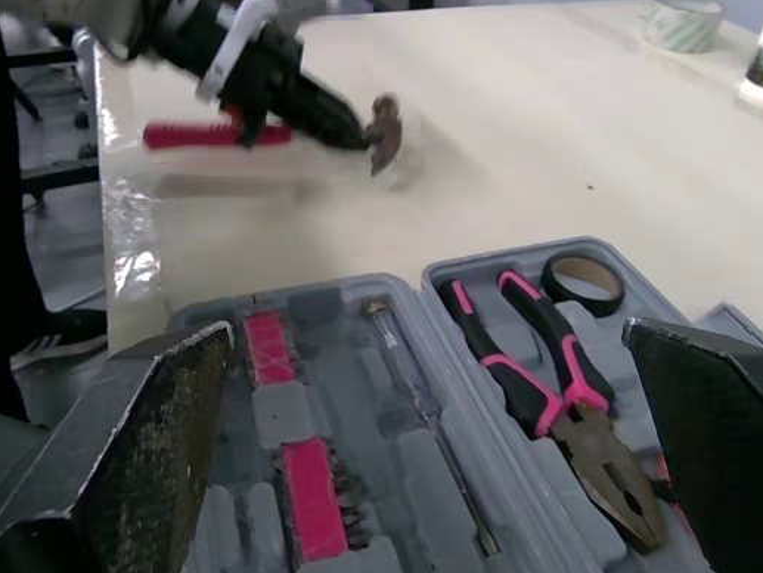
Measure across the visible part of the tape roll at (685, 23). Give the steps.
Real size: about 7.6 cm
Edge pixels: (650, 14), (715, 32)
Apparent size = sqrt((715 - 650)^2 + (32 - 14)^2) = 67 px
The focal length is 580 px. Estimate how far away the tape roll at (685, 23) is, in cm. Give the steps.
Depth = focal length * real size / apparent size = 580 * 7.6 / 67 = 65.8 cm
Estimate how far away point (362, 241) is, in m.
0.37
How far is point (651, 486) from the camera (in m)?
0.23
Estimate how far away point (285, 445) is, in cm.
23.2
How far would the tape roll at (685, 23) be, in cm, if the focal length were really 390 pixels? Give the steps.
Depth = focal length * real size / apparent size = 390 * 7.6 / 67 = 44.2 cm
